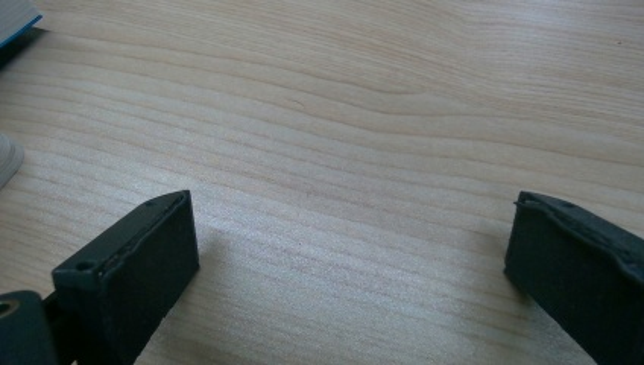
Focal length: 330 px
How far does the spot at pixel <239, 339> lie from the point of view of this shot, in cm?
About 8.7cm.
Estimate the camera's range to the spot at pixel <306, 47>. [cm]
It's roughly 13.6cm from the lens.
If you measured straight from the spot at pixel <310, 23> to the spot at pixel <375, 43> with a ruler, what would you get, in cm?
Roughly 3.0cm.
Depth to the spot at pixel <47, 64>, please. [cm]
That's 13.3cm.
How much distance separates the camera from the spot at pixel <542, 206>, in cm?
7.1cm.
I'd like to know the distance between the spot at pixel <306, 47> and the spot at pixel <542, 206>. [cm]
The distance is about 10.4cm.
